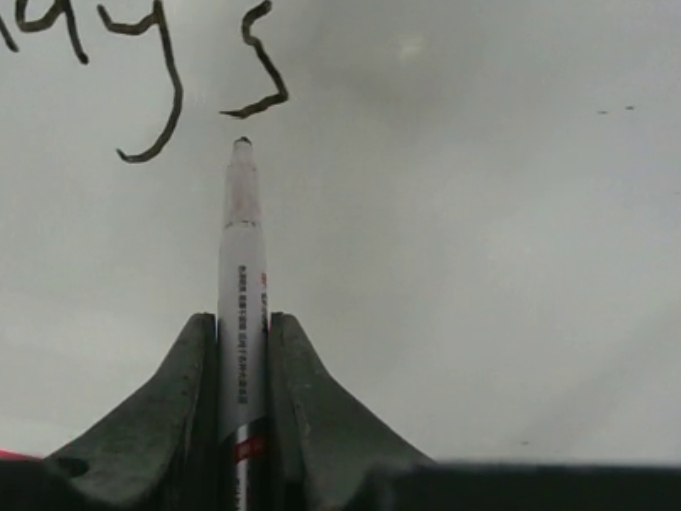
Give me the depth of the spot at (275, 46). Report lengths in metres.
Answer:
~0.198 m
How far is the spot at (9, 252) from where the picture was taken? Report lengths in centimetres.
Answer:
~26.0 cm
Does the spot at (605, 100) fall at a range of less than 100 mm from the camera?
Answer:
no
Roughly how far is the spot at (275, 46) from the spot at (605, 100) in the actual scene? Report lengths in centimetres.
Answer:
~9.0 cm
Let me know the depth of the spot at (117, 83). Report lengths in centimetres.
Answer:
~20.8 cm
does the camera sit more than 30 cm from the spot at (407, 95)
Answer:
no
